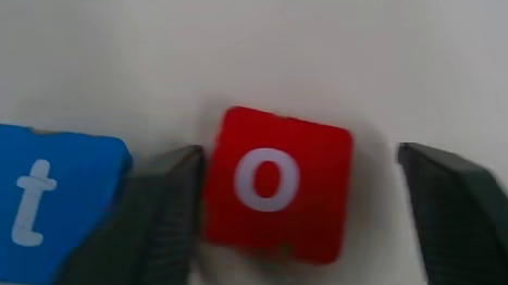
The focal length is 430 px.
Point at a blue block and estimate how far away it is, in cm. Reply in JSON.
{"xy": [34, 190], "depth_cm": 9.6}
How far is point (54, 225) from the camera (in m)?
0.094
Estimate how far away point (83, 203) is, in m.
0.096
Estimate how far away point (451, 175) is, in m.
0.078
